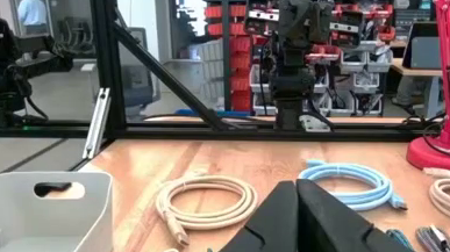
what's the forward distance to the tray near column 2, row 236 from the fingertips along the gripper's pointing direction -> 9.5 inches
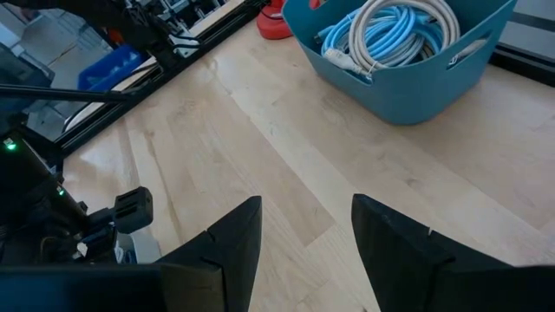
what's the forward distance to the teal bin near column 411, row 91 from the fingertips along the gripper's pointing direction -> 8.3 inches
